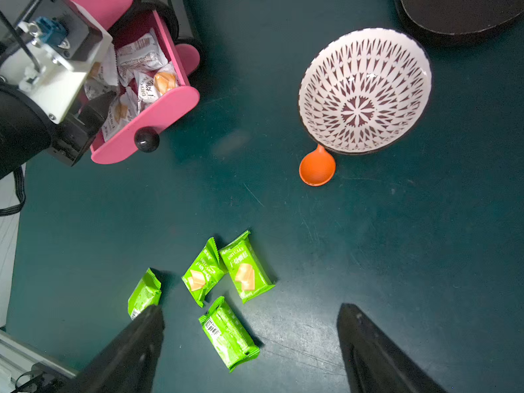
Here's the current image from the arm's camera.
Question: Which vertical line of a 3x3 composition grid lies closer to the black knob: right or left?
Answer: left

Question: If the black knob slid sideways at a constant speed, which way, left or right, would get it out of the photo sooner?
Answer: left

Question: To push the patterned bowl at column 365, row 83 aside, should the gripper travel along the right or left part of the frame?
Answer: right

